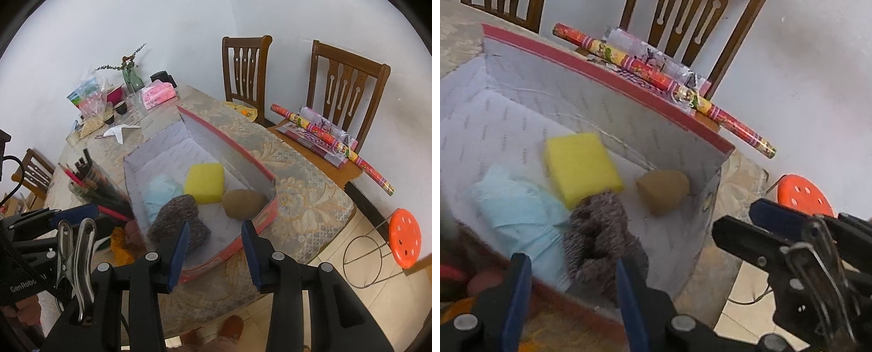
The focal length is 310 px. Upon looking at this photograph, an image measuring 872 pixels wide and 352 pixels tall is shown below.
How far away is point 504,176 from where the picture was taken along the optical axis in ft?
0.76

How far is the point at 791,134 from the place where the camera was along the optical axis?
3.537 ft

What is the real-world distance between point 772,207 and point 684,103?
73.3 cm

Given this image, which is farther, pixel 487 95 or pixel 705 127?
pixel 487 95

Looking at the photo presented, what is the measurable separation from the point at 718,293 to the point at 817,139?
97.1 centimetres

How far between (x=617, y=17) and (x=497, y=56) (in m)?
0.92

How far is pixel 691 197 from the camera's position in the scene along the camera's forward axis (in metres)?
0.32

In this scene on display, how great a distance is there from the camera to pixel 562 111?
1.024 ft

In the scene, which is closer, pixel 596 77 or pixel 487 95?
pixel 596 77

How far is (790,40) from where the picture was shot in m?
0.88

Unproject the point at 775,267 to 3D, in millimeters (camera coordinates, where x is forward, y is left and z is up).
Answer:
(134, -57, -40)

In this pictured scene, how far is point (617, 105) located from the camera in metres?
0.28

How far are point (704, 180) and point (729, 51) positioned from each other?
2.201ft

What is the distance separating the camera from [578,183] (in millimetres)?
257

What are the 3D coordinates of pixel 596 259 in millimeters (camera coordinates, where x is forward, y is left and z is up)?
(186, 35, -52)

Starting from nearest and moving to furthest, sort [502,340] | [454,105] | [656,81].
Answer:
[502,340]
[454,105]
[656,81]

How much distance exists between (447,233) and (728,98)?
108.4cm

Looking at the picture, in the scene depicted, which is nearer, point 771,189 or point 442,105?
point 442,105

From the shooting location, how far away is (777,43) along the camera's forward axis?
0.90 metres

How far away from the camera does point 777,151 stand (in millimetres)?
1143

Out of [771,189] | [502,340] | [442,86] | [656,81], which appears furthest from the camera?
[771,189]

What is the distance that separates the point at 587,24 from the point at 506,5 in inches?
13.71

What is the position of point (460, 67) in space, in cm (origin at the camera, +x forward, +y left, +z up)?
(25.9, 19.3, 11.5)
